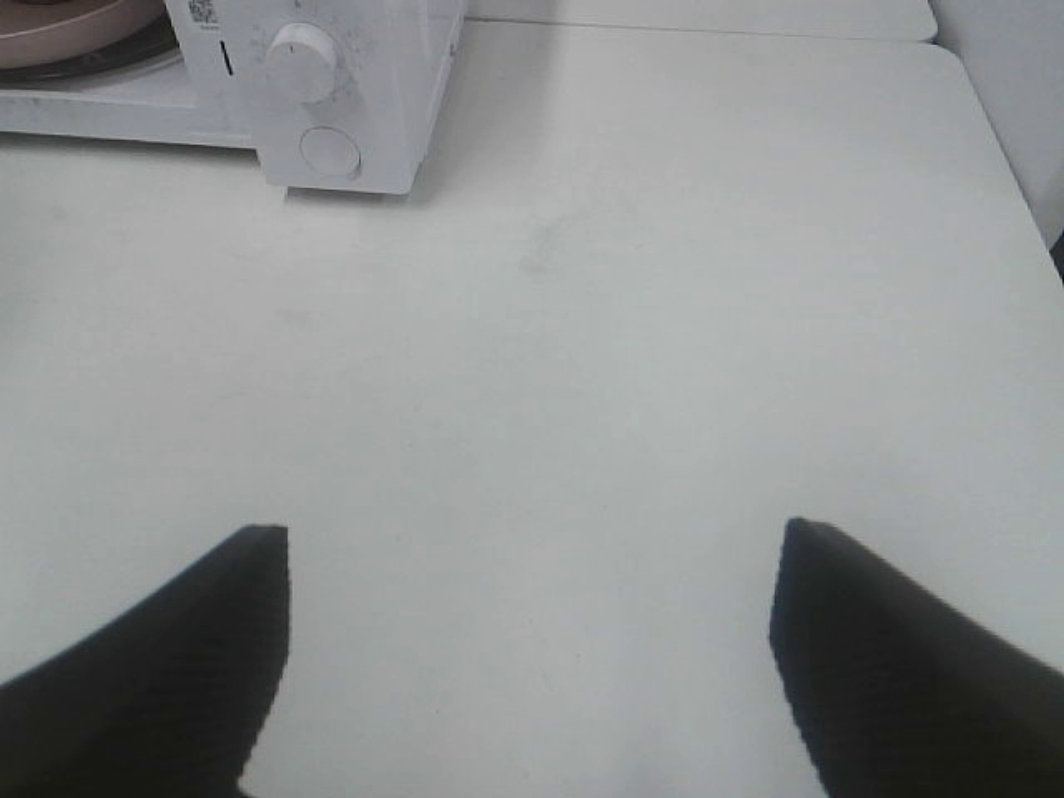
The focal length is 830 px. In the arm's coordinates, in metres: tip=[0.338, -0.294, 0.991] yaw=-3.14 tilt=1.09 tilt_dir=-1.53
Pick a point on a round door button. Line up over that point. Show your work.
Round door button: pixel (301, 54)
Spot straight below the gripper: below the image
Offset right in the image ≈ -0.116 m
Offset up in the image ≈ 0.341 m
Image right, in the arm's axes = (cos(yaw), sin(yaw)) = (cos(-3.14), sin(-3.14)) = (-1.000, -0.002)
Image up, in the arm's axes = (-sin(yaw), cos(yaw)) = (0.002, -1.000)
Move = offset right × image right + offset up × image up = -0.116 × (-1.000, -0.002) + 0.341 × (0.002, -1.000) = (0.117, -0.341) m
Goal = tip + move = (0.338, -0.294) + (0.117, -0.341) = (0.455, -0.635) m
Length of the move = √(0.117² + (-0.341)²) = 0.361 m
Lined up before the move (within 0.02 m)? 0.361 ≥ 0.02, so no
